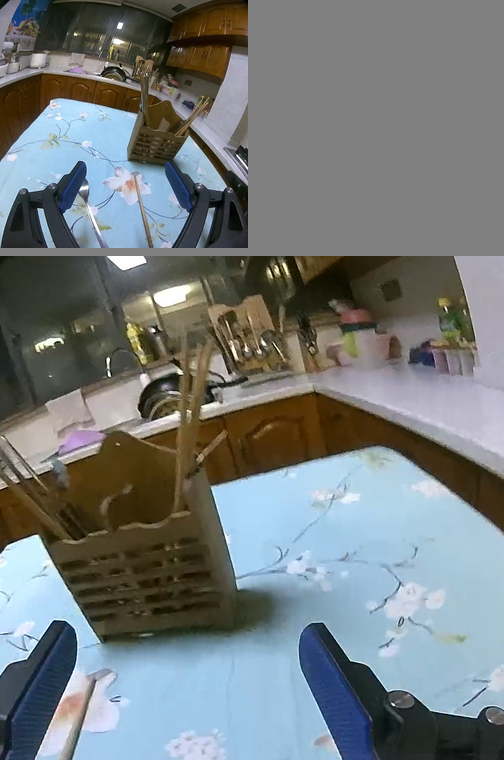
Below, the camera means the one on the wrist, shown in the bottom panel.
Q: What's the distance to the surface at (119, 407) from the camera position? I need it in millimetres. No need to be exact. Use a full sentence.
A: The camera sees the surface at (119, 407) at a depth of 1619 mm.
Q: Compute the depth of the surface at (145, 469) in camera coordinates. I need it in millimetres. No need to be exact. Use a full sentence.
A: The camera sees the surface at (145, 469) at a depth of 305 mm.
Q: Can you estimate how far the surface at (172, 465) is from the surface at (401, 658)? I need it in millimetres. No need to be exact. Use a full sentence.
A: The Euclidean distance from the surface at (401, 658) to the surface at (172, 465) measures 236 mm.
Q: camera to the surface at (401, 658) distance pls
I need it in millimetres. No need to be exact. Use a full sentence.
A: Seen from the camera, the surface at (401, 658) lies at a depth of 225 mm.
